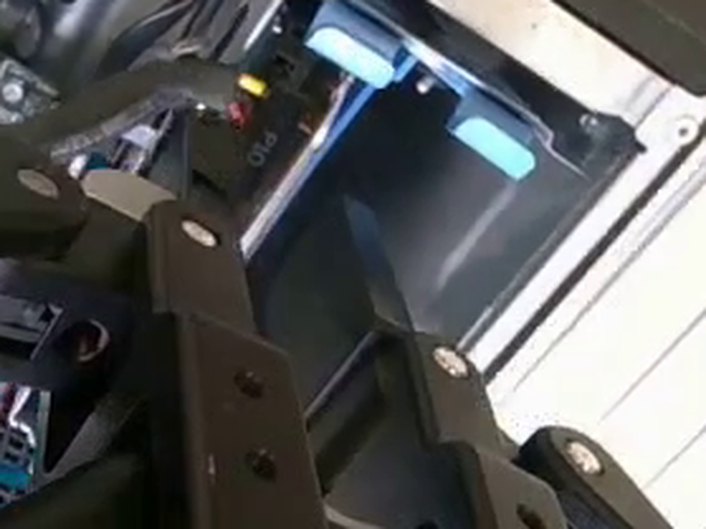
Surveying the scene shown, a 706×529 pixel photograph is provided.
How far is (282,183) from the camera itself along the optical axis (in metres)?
0.196

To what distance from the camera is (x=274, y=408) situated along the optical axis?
90 millimetres

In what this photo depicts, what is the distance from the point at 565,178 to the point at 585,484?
0.101m

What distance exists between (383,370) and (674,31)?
0.087 m

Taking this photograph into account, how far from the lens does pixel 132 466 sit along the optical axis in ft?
0.274

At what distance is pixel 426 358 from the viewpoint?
0.402 feet

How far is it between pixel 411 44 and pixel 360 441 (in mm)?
90

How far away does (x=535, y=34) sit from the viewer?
0.169 metres

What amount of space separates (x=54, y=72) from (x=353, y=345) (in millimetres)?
226

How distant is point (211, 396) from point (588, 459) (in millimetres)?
53

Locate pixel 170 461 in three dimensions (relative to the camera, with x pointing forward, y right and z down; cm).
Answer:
(8.0, -1.5, 1.6)

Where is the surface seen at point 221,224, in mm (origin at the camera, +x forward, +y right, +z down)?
(121, -16, -5)

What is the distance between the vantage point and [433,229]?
0.821 ft

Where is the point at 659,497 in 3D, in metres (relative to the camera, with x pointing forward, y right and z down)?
(0.441, 0.127, 0.098)

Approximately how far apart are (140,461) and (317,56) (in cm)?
11.2

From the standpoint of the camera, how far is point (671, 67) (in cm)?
17.4

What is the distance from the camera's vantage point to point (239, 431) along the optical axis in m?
0.083

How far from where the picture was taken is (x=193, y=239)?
0.375ft
